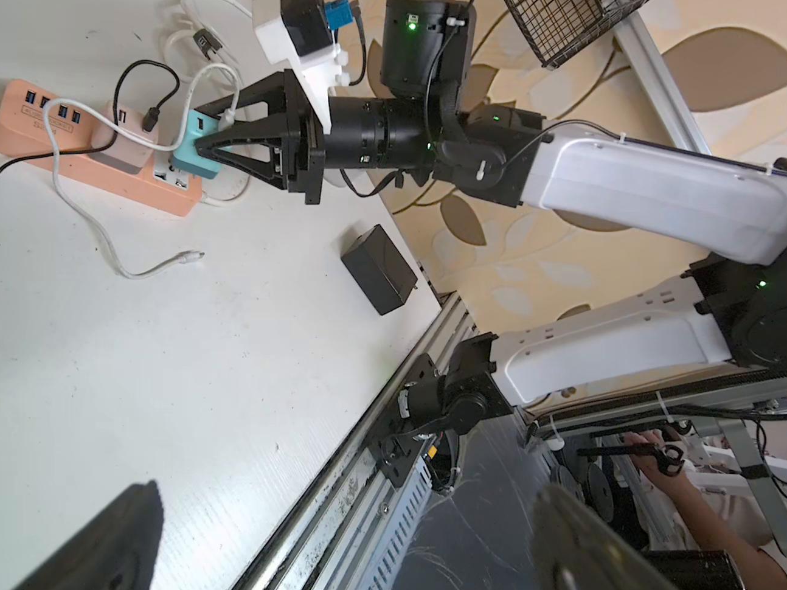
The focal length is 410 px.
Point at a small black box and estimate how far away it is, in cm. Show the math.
Location: (377, 267)
Endpoints: (358, 238), (403, 303)
Span in the image = √((403 − 358)² + (303 − 238)²) = 79 px
Physical span ≈ 10.4 cm
Distance = focal length × physical span / span in the image = 410 × 10.4 / 79 = 54.0 cm
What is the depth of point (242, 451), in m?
0.365
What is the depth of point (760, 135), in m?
0.515
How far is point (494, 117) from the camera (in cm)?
34.0
